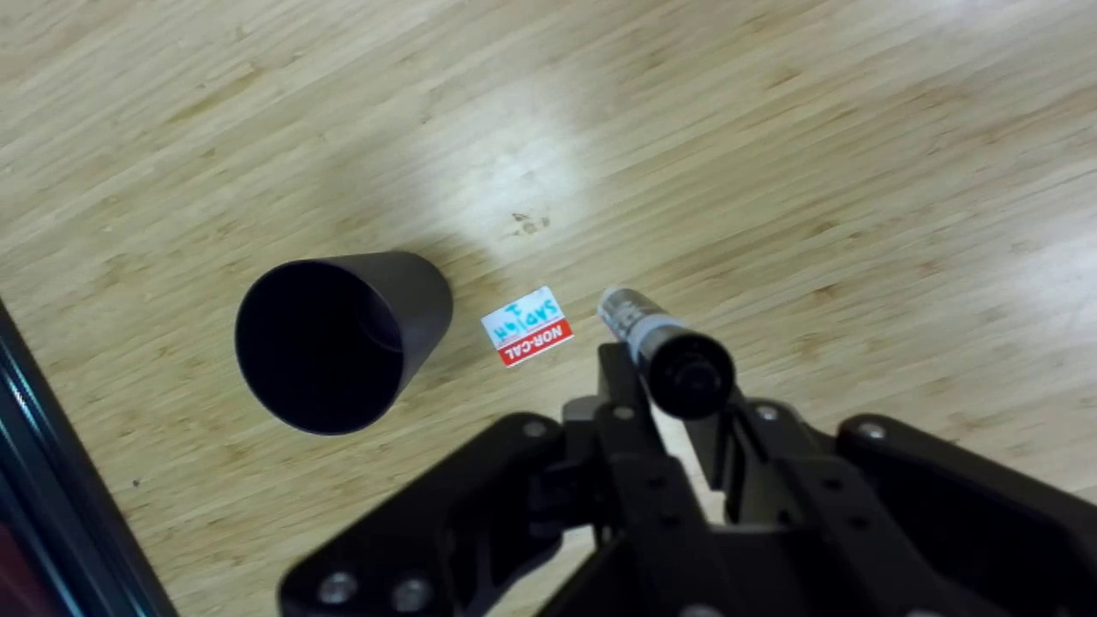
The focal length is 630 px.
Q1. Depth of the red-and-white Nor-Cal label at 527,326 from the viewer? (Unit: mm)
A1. 410

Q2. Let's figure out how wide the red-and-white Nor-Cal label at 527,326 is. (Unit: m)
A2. 0.051

